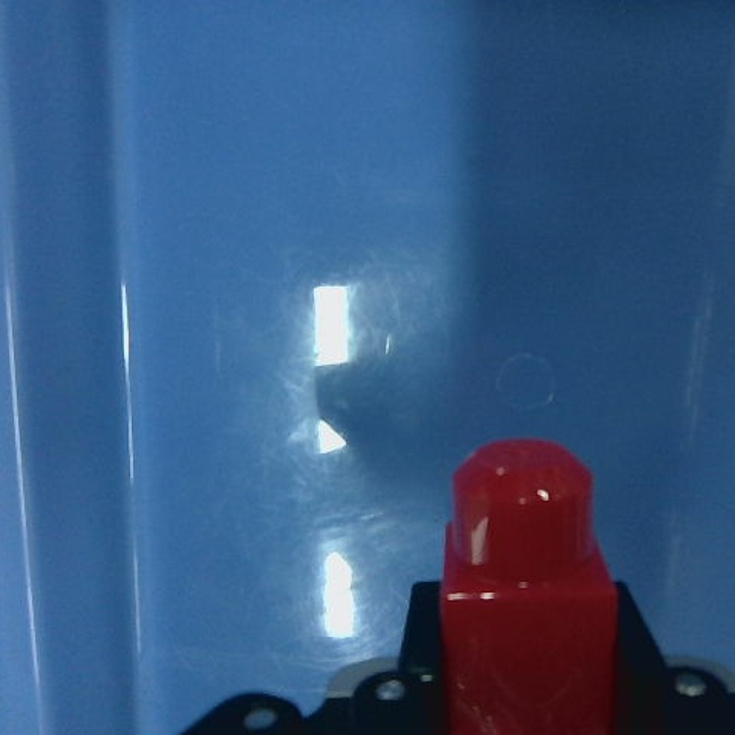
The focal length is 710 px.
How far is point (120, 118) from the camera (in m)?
0.17
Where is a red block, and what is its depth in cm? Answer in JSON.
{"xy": [529, 593], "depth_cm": 12.6}
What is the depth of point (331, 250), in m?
0.18
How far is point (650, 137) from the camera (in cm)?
18.1
